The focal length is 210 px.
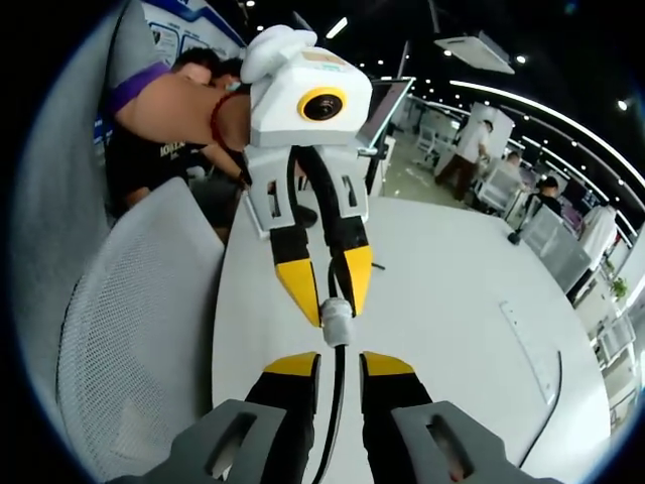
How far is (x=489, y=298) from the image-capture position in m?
0.395

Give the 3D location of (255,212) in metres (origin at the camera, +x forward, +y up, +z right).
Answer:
(0.133, 0.025, -0.050)

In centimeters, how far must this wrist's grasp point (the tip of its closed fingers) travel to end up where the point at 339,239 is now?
7.2

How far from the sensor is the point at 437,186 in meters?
3.396

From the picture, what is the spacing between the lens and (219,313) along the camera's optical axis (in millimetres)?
273

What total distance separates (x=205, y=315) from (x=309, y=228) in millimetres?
280

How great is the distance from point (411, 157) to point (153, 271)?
4945 millimetres

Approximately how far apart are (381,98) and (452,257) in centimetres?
51.4

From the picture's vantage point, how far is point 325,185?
0.152m

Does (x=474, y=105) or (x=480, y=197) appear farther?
(x=474, y=105)

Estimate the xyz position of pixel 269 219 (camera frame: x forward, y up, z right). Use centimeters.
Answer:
(13.2, 2.0, -3.9)

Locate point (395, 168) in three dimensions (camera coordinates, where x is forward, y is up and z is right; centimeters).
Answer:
(355.7, 147.6, 116.0)

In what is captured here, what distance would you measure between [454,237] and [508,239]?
403 millimetres

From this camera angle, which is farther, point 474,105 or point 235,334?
point 474,105

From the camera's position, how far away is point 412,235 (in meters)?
0.523

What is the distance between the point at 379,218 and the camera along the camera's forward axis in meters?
0.555

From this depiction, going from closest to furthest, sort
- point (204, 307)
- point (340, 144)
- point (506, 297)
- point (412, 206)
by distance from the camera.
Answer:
point (340, 144), point (204, 307), point (506, 297), point (412, 206)

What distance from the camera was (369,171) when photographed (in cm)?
73.5

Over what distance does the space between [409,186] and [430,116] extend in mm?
2908

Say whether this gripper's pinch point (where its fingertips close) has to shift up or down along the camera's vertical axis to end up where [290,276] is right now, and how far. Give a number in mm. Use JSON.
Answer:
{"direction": "up", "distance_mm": 46}

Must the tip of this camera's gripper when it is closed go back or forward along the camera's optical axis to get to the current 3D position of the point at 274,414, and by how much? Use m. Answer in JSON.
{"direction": "back", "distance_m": 0.073}

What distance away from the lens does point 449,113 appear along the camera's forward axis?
3.881m

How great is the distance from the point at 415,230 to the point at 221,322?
0.502 m

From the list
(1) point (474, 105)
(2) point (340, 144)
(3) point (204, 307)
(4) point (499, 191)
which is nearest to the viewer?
(2) point (340, 144)

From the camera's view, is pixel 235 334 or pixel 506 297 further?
pixel 506 297

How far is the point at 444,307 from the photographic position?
35.9 centimetres

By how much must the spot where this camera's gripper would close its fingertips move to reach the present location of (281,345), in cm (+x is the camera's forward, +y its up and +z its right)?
(13.4, -6.4, -7.0)
